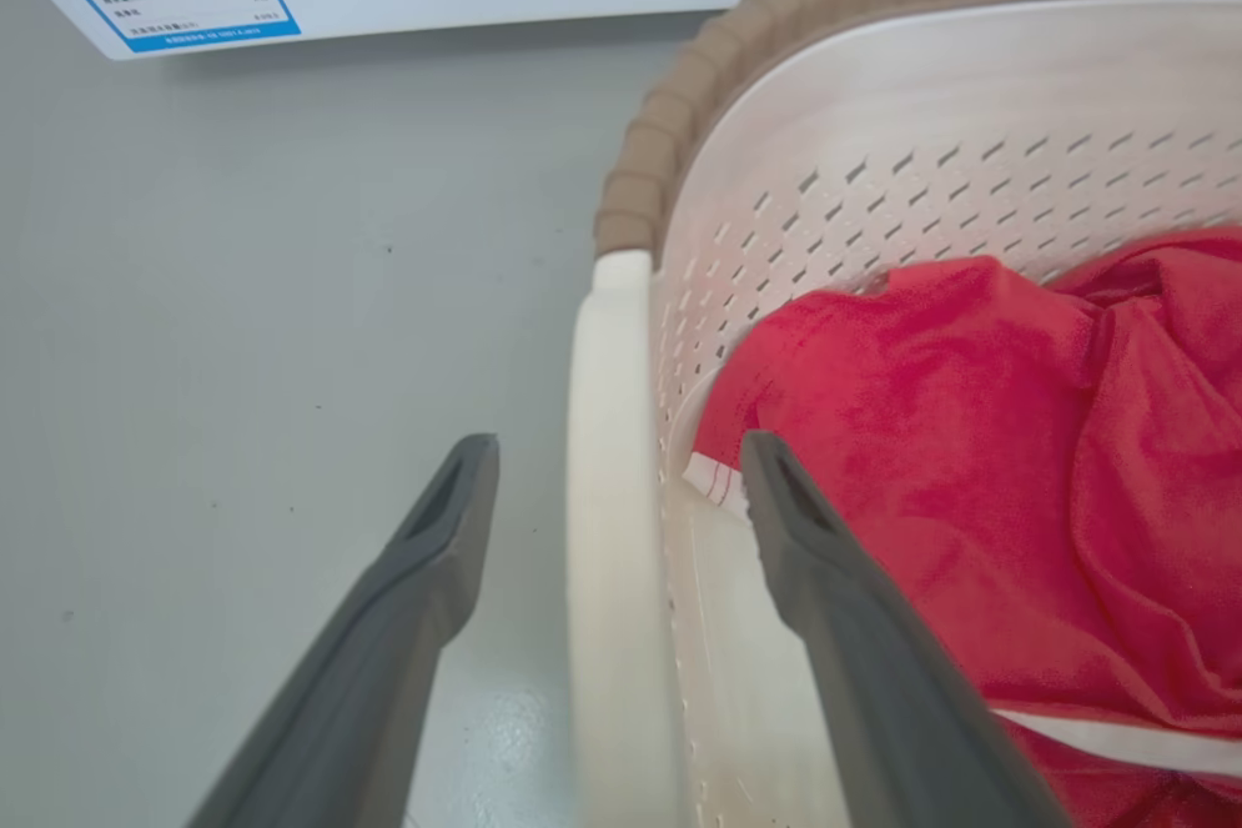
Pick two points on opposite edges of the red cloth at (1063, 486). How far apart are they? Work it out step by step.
Real span ~ 13.6 cm
Endpoints: (1063, 279), (1063, 714)
Span in pixels = 714 - 279 = 435 px
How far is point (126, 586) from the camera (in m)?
0.221
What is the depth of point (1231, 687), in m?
0.155
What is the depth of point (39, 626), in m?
0.216
